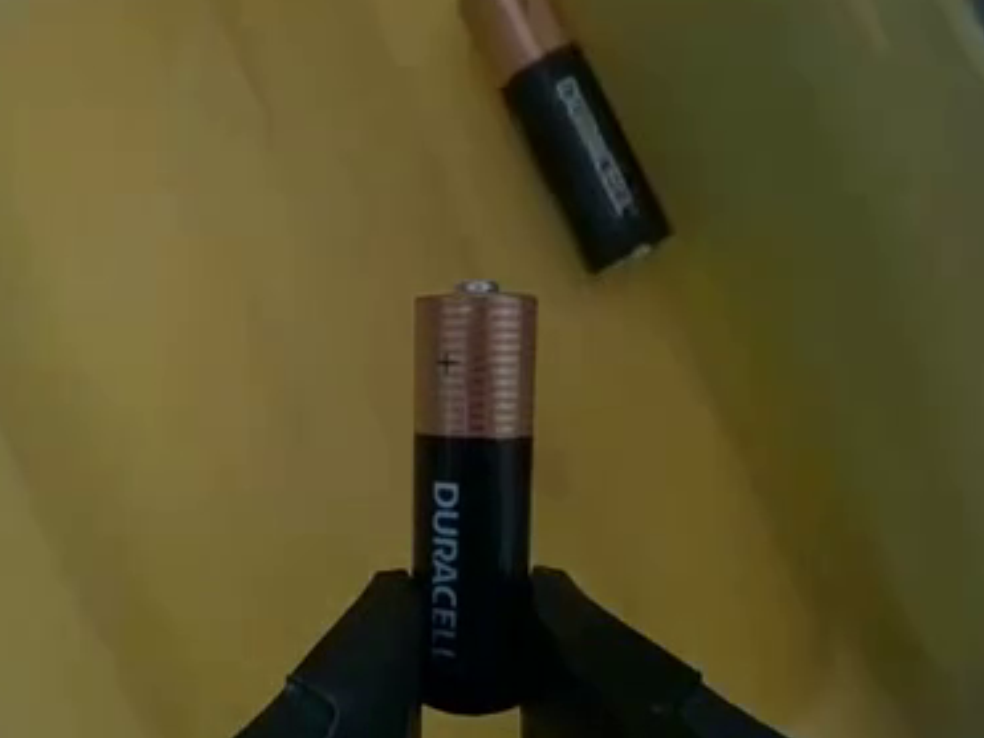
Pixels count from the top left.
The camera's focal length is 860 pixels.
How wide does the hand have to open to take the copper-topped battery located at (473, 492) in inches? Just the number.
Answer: 0.5
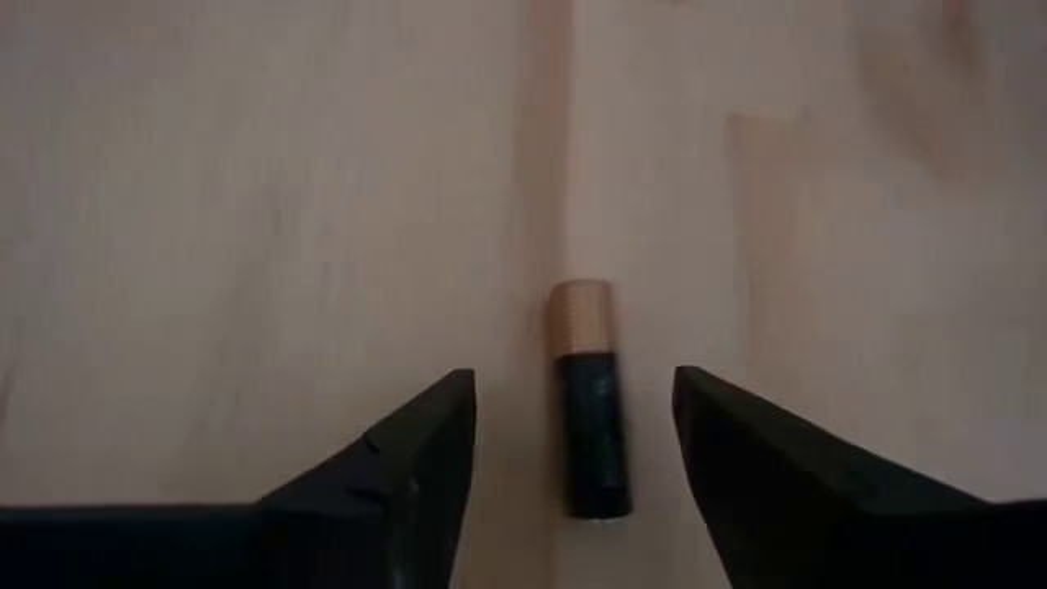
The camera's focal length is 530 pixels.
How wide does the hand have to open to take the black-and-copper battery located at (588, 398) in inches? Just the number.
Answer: 0.5
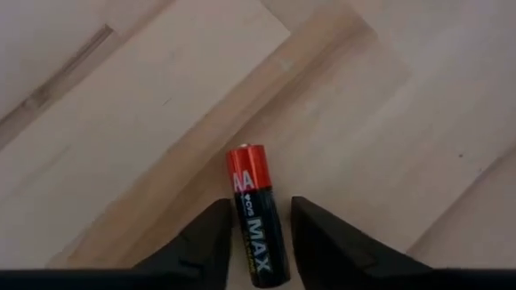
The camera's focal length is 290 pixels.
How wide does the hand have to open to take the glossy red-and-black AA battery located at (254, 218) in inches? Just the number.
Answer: 0.5
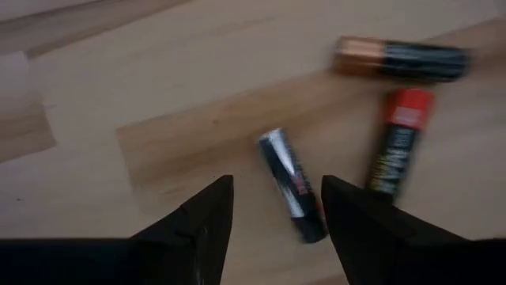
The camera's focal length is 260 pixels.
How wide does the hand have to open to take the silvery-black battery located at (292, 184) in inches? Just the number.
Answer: 0.5
